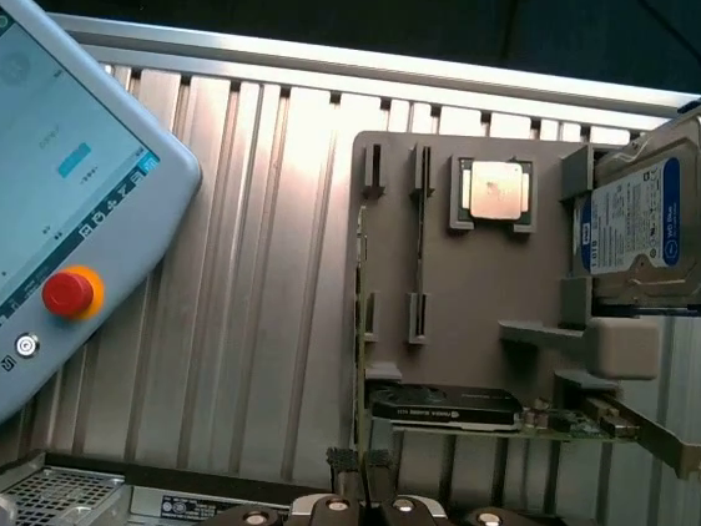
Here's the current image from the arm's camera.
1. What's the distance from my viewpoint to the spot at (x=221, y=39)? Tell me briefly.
In camera coordinates, the spot at (x=221, y=39) has a depth of 38.9 cm.
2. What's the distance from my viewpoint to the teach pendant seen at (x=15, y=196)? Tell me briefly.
In camera coordinates, the teach pendant seen at (x=15, y=196) has a depth of 34.0 cm.
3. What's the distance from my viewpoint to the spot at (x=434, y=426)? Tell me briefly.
In camera coordinates, the spot at (x=434, y=426) has a depth of 29.0 cm.
